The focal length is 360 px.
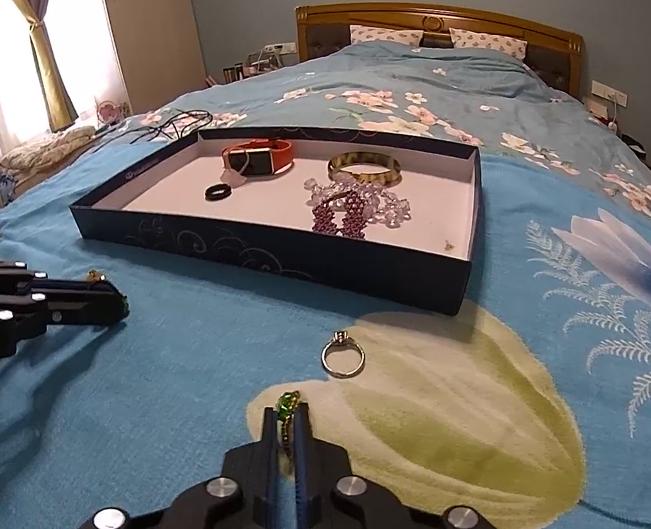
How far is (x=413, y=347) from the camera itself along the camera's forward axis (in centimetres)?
15.3

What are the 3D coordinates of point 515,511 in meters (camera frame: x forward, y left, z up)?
(0.089, -0.069, -0.079)

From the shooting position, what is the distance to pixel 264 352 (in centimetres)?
15.4

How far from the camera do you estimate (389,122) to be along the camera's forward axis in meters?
0.619

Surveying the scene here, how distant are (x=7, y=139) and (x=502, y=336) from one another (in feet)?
9.033

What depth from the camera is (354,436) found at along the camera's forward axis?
0.393ft

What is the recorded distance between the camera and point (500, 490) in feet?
0.317

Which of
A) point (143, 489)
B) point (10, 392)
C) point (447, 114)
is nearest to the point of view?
point (143, 489)

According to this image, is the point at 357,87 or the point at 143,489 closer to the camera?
the point at 143,489

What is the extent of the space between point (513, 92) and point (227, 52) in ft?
7.045

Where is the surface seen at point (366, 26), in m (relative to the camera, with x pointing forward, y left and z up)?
(1.863, -0.294, 1.482)

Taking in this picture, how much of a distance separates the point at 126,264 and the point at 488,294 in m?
0.227

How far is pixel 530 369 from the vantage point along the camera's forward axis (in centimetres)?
13.8

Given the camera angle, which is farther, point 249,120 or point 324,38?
point 324,38

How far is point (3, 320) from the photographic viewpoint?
0.317 feet

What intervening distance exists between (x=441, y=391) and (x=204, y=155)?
1.176ft

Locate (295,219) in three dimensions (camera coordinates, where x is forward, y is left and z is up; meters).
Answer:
(0.244, 0.020, 0.030)

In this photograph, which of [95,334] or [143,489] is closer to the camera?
[143,489]

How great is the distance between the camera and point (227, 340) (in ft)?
0.527

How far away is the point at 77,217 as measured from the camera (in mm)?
245

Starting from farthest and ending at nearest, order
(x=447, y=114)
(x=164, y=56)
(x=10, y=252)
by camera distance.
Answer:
(x=164, y=56) → (x=447, y=114) → (x=10, y=252)

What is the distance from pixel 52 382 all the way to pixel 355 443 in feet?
0.507

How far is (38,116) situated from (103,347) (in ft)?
8.847
